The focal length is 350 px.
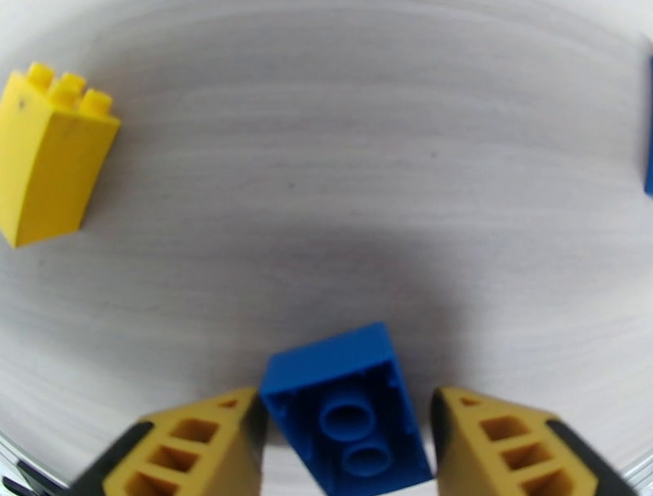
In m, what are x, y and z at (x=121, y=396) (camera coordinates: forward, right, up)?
(0.099, -0.076, -0.055)

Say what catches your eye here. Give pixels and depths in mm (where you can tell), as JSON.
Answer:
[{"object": "upturned blue brick", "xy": [337, 380]}, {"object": "table", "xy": [326, 163], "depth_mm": 83}]

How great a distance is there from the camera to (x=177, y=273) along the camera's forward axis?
89 millimetres

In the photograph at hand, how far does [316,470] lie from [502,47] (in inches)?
5.02

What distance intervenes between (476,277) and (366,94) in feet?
0.187

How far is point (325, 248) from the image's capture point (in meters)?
0.087

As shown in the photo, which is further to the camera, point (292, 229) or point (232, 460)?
point (292, 229)

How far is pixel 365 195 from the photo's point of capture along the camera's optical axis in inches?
3.33

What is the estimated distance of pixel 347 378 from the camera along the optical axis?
0.080 meters

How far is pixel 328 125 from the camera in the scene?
8.1 centimetres

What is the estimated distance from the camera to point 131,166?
0.275 ft

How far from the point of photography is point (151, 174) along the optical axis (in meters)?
0.084

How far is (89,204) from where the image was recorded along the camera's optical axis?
0.086 meters

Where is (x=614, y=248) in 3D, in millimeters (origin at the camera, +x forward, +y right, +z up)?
(86, 100, -1)

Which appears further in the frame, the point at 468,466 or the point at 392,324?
the point at 392,324

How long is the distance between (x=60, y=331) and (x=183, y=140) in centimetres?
8.9

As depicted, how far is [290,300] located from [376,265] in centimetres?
2.4
